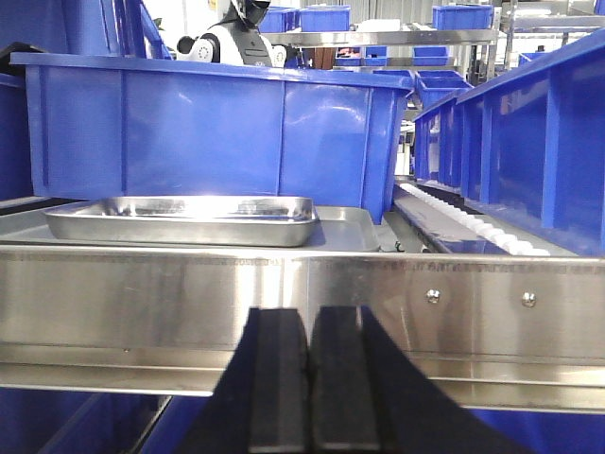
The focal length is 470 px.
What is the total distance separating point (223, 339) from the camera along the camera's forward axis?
0.29m

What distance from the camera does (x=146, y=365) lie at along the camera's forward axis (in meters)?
0.29

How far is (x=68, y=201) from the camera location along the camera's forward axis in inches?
23.14

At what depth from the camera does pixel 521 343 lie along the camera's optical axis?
0.29 meters

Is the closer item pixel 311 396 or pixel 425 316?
pixel 311 396

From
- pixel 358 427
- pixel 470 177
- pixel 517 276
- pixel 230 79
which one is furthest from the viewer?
pixel 470 177

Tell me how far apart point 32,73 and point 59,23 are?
1.009 feet

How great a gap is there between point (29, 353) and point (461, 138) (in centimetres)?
70.7

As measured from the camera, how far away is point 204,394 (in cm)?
32.6

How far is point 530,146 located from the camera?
0.50 m

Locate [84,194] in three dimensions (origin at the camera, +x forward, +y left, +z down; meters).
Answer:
(0.570, 0.263, -0.020)

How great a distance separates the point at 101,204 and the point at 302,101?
0.839 feet

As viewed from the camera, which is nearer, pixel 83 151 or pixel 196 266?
pixel 196 266

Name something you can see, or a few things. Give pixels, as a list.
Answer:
- shiny rectangular steel tray (184, 220)

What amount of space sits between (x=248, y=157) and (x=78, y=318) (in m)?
0.31

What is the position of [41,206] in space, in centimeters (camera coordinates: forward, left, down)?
(57.1, 31.6, -0.5)

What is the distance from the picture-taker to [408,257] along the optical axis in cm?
27.9

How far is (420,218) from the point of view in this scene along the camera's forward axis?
18.38 inches
